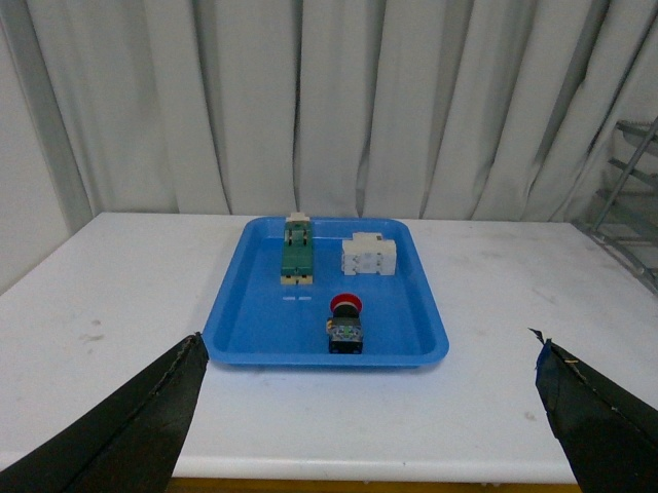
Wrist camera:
the spot at pixel <260, 102> depth estimate: 617 mm
depth reading for the spot at pixel <37, 216>: 614 mm
depth to the spot at pixel <236, 76>: 593 mm
closest to lens, the spot at pixel <168, 326> or the spot at pixel <377, 245>: the spot at pixel <168, 326>
